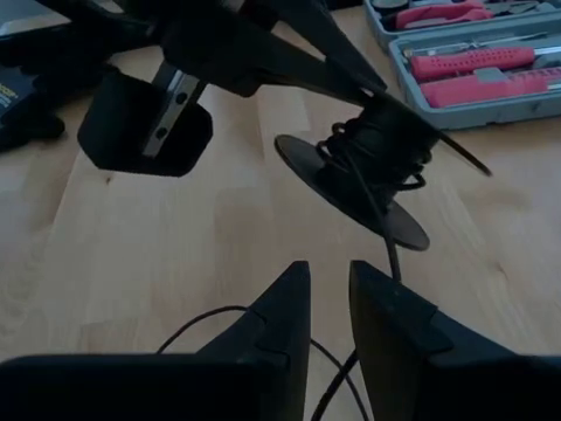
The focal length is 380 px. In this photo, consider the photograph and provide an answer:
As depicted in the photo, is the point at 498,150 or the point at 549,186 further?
the point at 498,150

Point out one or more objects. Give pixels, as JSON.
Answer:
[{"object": "black cable spool", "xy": [376, 147]}, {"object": "cord", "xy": [390, 248]}]

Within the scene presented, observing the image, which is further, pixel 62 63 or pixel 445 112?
pixel 62 63

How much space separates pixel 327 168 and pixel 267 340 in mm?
88

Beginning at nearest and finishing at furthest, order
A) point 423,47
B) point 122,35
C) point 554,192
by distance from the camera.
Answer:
1. point 554,192
2. point 423,47
3. point 122,35

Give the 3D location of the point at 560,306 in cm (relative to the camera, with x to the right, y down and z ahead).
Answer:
(15.4, 5.3, 20.0)

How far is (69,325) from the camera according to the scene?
23.9 centimetres

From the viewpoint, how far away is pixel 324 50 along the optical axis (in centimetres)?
13.4

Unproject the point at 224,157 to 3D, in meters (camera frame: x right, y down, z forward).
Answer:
(-0.047, -0.045, 0.323)

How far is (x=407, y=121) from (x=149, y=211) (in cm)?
22.4

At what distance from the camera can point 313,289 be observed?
0.756ft

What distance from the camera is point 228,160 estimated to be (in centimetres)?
31.9

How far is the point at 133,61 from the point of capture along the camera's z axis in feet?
1.505

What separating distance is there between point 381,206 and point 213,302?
14.0 centimetres

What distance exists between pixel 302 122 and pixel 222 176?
8.9cm

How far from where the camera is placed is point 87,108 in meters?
0.408

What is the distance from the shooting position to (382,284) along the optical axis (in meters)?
0.086

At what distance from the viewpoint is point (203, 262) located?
0.840ft
